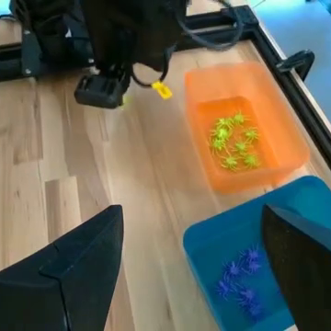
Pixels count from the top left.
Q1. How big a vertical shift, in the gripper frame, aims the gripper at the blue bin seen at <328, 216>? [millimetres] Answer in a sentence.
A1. I'd say 128 millimeters down.

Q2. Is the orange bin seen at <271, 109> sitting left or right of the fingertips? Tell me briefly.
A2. Right!

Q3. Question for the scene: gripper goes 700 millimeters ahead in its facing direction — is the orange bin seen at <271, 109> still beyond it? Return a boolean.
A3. False

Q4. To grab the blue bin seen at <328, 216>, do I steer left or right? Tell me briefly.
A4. Right, judging by the image.

